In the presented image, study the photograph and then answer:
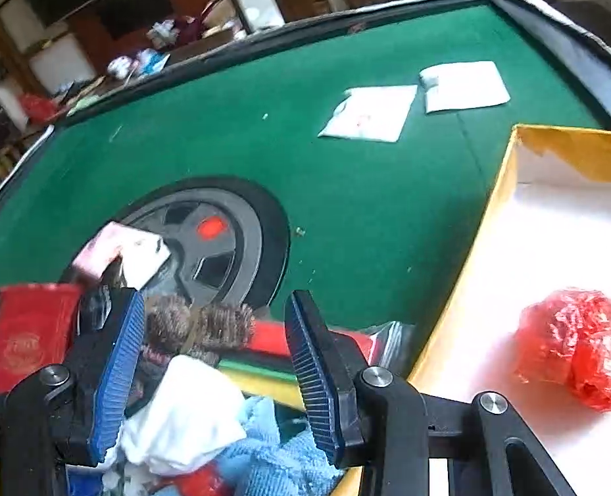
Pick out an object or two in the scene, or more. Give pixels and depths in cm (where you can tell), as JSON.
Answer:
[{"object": "grey round hub", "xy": [218, 241], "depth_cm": 31.0}, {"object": "green tabletop", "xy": [350, 182], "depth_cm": 31.1}, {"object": "red packet", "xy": [26, 347], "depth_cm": 24.1}, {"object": "blue towel", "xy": [271, 478], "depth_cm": 13.5}, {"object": "red crumpled bag", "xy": [580, 347]}, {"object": "white rag", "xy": [181, 422], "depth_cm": 15.5}]

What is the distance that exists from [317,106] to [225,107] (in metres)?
0.135

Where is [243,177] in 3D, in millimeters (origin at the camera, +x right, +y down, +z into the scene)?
(-55, -63, 359)

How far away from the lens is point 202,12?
6.829 feet

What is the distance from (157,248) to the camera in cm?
29.8

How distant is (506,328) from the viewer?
188 millimetres

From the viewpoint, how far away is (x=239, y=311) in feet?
0.697

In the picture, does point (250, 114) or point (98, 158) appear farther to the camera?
point (98, 158)

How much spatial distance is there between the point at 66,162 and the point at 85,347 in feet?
1.891

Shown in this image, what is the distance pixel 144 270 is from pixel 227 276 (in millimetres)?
66

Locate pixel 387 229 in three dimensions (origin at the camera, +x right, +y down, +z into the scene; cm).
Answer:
(5.5, -1.2, 26.9)

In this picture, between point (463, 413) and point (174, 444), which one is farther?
point (174, 444)

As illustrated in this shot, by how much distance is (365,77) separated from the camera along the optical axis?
41.4 centimetres

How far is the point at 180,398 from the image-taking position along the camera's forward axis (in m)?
0.163

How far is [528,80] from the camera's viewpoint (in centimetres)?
32.3

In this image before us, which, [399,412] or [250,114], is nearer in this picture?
[399,412]

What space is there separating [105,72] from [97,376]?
9.876 feet

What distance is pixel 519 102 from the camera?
12.11 inches
